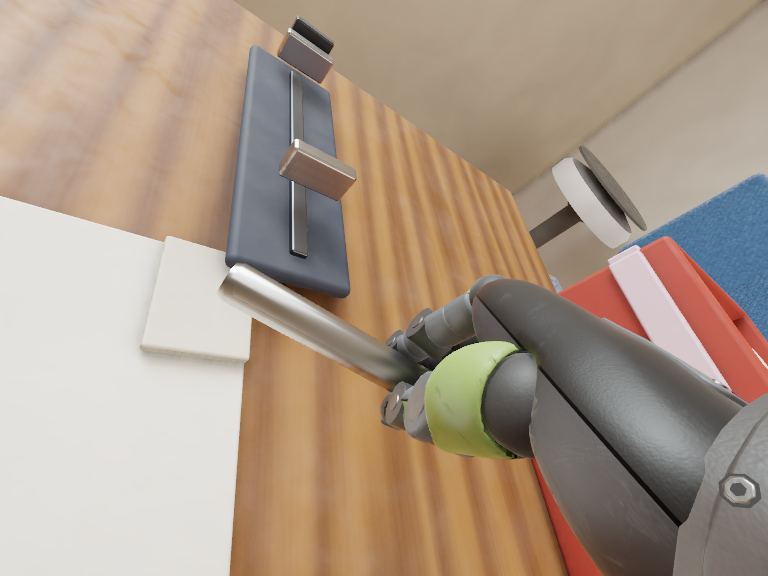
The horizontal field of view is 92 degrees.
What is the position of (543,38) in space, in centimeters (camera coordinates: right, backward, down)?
(78.6, -181.7, -122.9)

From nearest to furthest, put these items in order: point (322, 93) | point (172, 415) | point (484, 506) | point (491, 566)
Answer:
point (172, 415) → point (491, 566) → point (484, 506) → point (322, 93)

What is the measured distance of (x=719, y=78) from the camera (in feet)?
6.17

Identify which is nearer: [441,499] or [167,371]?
[167,371]

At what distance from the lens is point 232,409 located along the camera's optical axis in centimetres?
22.1

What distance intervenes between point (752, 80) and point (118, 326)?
267.5 centimetres

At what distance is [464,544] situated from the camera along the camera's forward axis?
0.928 feet

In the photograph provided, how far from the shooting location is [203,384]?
21.8 centimetres

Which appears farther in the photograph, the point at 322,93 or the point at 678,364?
the point at 322,93

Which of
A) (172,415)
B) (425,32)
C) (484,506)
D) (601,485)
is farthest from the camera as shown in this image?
(425,32)

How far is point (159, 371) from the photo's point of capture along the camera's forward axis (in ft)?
0.68

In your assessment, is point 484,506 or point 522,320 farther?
point 484,506

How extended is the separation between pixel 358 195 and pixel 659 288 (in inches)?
12.40

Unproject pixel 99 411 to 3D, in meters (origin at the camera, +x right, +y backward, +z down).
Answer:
(-0.140, -0.181, 0.061)

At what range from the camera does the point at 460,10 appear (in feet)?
5.47

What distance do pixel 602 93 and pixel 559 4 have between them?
636 millimetres

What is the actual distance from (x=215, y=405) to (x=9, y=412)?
86 millimetres

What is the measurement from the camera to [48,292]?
19.3cm

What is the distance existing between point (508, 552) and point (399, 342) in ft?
0.83

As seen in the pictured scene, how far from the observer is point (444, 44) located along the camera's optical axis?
1.78 meters

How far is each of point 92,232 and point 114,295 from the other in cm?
4.4

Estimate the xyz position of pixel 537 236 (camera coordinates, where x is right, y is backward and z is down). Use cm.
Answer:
(78.1, -187.7, -26.2)

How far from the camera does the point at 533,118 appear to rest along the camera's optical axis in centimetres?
219.1
